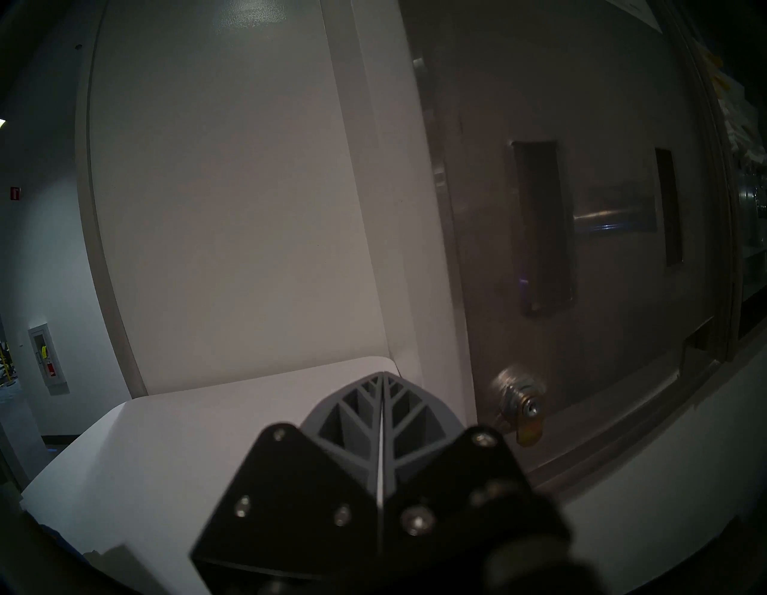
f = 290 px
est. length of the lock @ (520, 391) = 0.036 m
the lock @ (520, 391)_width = 0.024 m
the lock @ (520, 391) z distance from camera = 0.145 m
